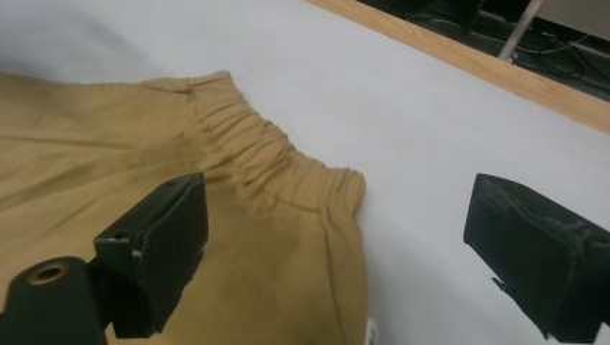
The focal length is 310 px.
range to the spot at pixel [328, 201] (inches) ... 8.4
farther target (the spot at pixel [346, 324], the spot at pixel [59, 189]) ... spot at pixel [59, 189]
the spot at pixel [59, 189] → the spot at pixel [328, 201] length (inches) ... 7.0
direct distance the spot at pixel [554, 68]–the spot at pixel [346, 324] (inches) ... 73.8
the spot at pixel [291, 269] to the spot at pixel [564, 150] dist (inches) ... 10.4
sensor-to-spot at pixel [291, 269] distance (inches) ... 7.1
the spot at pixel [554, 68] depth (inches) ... 58.8
